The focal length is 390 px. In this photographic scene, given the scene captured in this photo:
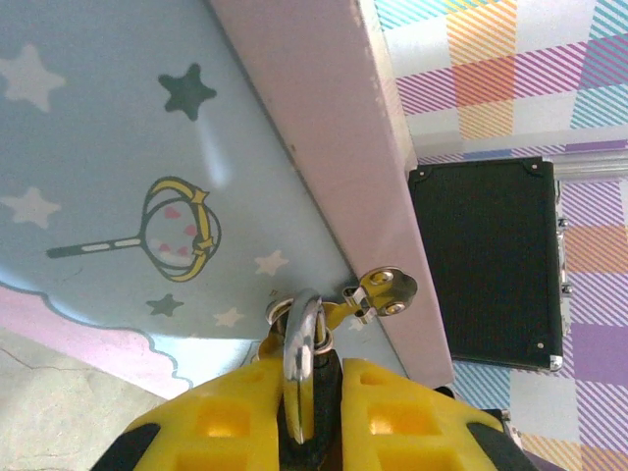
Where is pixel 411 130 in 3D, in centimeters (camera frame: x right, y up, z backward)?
(19.8, 20.5, -73.7)

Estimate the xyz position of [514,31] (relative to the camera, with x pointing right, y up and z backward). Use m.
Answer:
(0.287, 0.285, -0.529)

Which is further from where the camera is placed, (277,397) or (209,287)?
(209,287)

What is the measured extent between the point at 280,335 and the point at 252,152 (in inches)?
1.89

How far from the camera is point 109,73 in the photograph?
62 mm

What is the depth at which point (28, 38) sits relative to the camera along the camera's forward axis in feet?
0.189

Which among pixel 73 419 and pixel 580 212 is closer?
pixel 73 419

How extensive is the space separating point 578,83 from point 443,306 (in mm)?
402

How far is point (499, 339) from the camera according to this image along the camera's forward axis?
481 mm

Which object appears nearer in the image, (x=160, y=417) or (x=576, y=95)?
(x=160, y=417)

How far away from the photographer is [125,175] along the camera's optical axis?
0.076 metres

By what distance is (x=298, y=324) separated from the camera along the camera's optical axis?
7.9 cm

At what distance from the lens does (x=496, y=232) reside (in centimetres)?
53.7

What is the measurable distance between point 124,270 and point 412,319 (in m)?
0.077

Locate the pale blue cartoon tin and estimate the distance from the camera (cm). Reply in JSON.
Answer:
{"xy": [118, 148], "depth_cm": 7.1}

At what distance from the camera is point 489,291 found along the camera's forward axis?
509 millimetres

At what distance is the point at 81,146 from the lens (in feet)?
0.231

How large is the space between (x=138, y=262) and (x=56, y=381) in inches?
3.27
